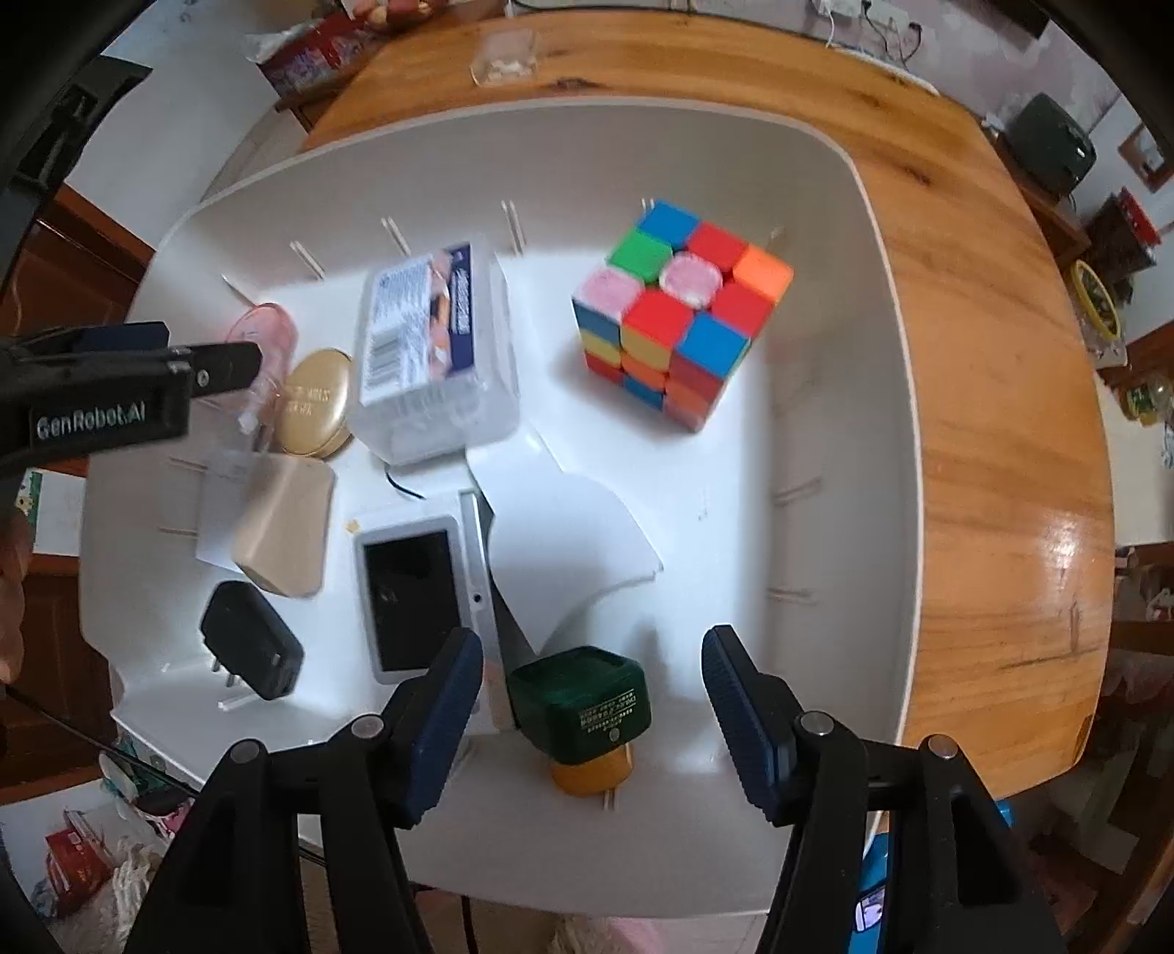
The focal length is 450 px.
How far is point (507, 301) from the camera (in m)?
0.172
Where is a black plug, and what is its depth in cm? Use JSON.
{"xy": [250, 650], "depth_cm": 15.1}
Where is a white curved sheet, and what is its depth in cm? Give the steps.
Pixel: (573, 544)
Endpoints: (488, 561), (604, 485)
Span in pixels = √((604 - 488)² + (561 - 485)²) = 139 px
Physical span ≈ 4.7 cm
Distance = focal length × physical span / span in pixels = 450 × 4.7 / 139 = 15.2 cm
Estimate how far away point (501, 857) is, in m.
0.100
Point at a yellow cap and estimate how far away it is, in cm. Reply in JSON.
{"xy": [592, 774], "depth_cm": 13.4}
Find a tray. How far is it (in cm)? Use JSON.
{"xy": [844, 368], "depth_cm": 11.8}
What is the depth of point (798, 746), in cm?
7.0
